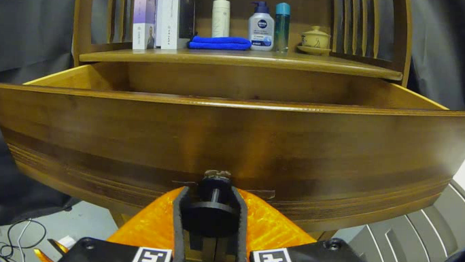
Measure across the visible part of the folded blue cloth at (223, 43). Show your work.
Real span ≈ 13.8 cm
Opposite edges: (187, 43), (251, 44)
Span in pixels = √((251 - 187)² + (44 - 43)²) = 64 px
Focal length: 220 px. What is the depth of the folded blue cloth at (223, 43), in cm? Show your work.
Distance from the camera = focal length · real span / span in pixels = 220 · 13.8 / 64 = 47.4 cm
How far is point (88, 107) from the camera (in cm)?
14.7
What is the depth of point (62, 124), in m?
0.157
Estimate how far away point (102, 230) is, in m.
0.758
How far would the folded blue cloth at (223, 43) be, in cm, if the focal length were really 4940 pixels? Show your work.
Distance from the camera = focal length · real span / span in pixels = 4940 · 13.8 / 64 = 1065.2 cm
